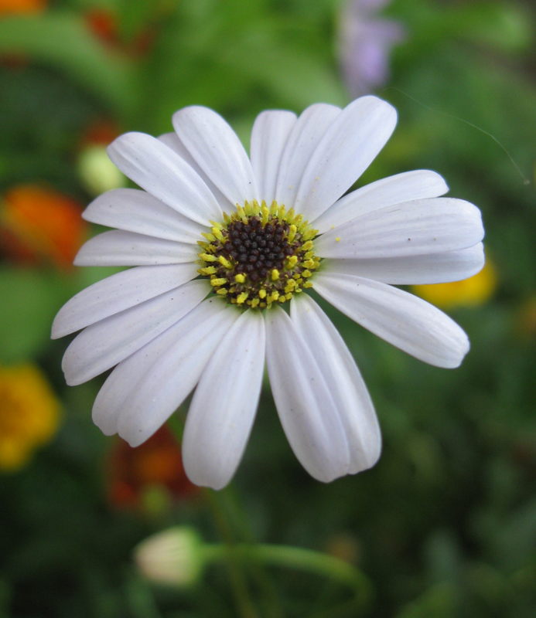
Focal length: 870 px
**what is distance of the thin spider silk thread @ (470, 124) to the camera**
7.1 cm

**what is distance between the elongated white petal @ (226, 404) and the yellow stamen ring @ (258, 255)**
1.9 cm

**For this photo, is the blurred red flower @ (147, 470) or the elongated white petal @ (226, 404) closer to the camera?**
The elongated white petal

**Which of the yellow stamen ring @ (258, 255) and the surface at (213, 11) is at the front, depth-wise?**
The yellow stamen ring @ (258, 255)

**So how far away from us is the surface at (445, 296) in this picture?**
12.1 cm

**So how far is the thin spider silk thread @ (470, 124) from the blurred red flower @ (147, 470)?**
5.9 cm

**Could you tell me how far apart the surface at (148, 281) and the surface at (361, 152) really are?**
2.0 cm

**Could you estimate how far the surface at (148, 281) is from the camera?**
7.0 cm

